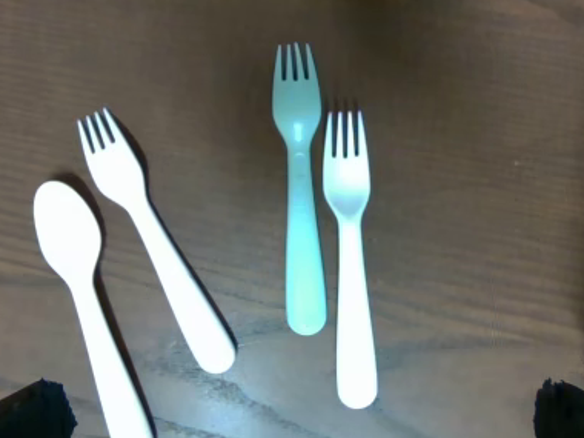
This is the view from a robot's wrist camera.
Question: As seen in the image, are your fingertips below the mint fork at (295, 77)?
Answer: Yes

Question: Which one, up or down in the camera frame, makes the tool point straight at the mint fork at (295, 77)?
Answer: Up

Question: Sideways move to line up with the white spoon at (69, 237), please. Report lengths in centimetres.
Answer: 12.4 cm to the left

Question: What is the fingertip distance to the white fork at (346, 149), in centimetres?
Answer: 19.8 cm

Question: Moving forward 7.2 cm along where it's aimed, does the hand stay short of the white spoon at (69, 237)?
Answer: Yes

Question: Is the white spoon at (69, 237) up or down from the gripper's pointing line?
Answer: Down

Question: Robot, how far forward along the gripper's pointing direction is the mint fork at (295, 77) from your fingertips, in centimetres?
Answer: 21.0 cm

